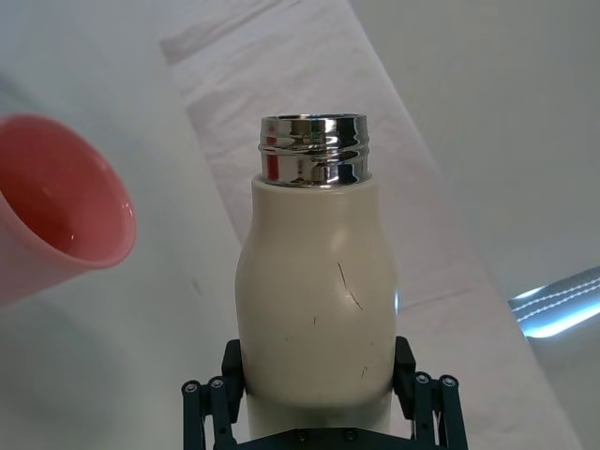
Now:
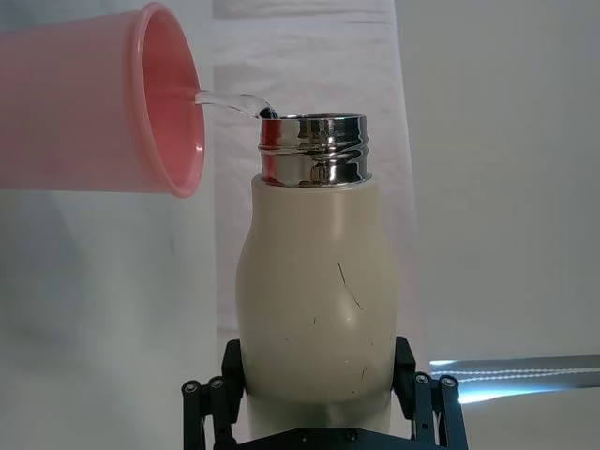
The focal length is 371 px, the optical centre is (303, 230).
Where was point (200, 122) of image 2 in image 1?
[119, 188]
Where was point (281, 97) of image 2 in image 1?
[261, 104]
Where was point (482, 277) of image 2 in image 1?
[537, 191]
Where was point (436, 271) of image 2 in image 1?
[485, 204]
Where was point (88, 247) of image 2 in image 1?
[100, 326]
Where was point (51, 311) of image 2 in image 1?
[78, 395]
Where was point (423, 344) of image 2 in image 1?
[489, 286]
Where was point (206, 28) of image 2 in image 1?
[163, 78]
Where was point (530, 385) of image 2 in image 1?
out of view
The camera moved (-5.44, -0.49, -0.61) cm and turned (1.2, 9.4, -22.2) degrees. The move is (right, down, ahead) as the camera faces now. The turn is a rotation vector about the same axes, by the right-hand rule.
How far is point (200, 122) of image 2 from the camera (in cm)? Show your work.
Same point in image 1: (119, 188)
Lens distortion: small
Without the rotation = (119, 188) rotated by (-1.2, -9.4, 22.2) degrees = (71, 107)
Shift in x = 71 - 200 = -129 px
Pixels from centre = 71 - 303 = -232 px
Depth = (focal length * move right - pixels from centre * move ahead) / shift = (371 * (-5.44) - (-232) * (-0.61)) / (-129) = (-2018.24 - 141.52) / (-129) = -2159.76 / (-129) = 16.7 cm
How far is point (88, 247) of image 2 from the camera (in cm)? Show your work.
Same point in image 1: (100, 326)
Lens distortion: small
Without the rotation = (100, 326) rotated by (-1.2, -9.4, 22.2) degrees = (-14, 239)
Shift in x = -14 - 88 = -102 px
Pixels from centre = -14 - 303 = -317 px
Depth = (focal length * move right - pixels from centre * move ahead) / shift = (371 * (-5.44) - (-317) * (-0.61)) / (-102) = (-2018.24 - 193.37) / (-102) = -2211.61 / (-102) = 21.7 cm
